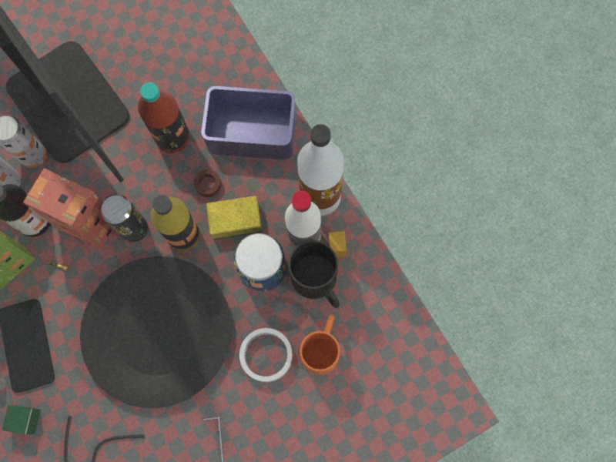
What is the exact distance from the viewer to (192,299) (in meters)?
1.314

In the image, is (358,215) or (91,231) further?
(358,215)

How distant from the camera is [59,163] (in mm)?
1394

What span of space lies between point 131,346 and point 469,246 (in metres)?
1.103

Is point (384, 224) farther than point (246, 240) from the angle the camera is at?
Yes

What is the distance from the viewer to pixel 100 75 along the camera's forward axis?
1.431 meters

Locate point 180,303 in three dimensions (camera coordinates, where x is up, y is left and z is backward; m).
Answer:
(-0.132, 0.230, -1.314)

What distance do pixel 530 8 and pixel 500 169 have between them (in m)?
0.549

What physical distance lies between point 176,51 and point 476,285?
3.499ft

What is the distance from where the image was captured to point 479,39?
7.336 feet

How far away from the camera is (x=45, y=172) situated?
1212 mm

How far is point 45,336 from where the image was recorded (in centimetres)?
129.9

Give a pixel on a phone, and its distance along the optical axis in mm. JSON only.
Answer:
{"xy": [26, 346], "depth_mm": 1295}

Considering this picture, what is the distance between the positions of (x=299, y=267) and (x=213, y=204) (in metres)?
0.195

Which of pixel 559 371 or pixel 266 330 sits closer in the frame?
pixel 266 330

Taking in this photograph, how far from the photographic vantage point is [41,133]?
1400mm

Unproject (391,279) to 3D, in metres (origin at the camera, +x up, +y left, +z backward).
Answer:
(-0.089, -0.152, -1.324)

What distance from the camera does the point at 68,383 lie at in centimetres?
128.4
